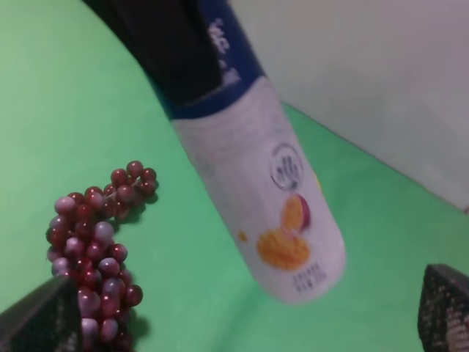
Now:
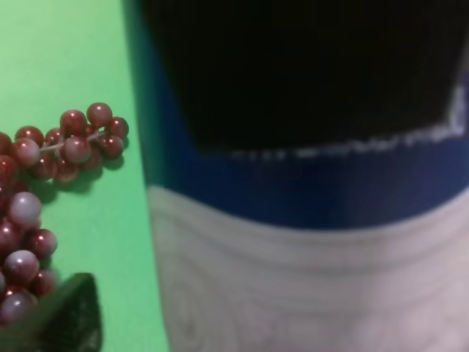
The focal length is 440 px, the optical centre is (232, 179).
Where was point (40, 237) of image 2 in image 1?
[116, 248]
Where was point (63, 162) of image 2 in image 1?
[118, 204]
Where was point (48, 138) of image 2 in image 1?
[106, 191]
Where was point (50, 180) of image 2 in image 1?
[113, 218]
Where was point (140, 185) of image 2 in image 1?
[172, 209]
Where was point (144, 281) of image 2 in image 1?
[189, 268]
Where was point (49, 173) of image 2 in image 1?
[111, 212]
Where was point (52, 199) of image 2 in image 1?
[117, 230]
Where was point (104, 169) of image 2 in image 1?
[146, 204]
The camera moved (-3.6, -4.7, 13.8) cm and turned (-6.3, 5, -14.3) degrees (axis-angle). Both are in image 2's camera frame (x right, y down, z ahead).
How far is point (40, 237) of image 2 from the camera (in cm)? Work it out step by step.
Match in image 1: (116, 248)
Lens distortion: small
Corrected for the turn = (116, 248) rotated by (6.3, -5, 14.3) degrees = (67, 165)
Shift in y = 165 - 237 = -72 px
Pixels from centre = 165 - 179 = -14 px
Depth = (focal length * move down - pixels from centre * move ahead) / shift = (440 * (-4.7) - (-14) * 13.8) / (-72) = (-2068 - (-193.2)) / (-72) = -1874.8 / (-72) = 26.0 cm
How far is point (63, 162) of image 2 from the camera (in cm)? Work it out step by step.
Match in image 1: (118, 204)
Lens distortion: small
Corrected for the turn = (118, 204) rotated by (6.3, -5, 14.3) degrees = (79, 121)
Shift in y = 121 - 162 = -41 px
Pixels from centre = 121 - 179 = -58 px
Depth = (focal length * move down - pixels from centre * move ahead) / shift = (440 * (-4.7) - (-58) * 13.8) / (-41) = (-2068 - (-800.4)) / (-41) = -1267.6 / (-41) = 30.9 cm
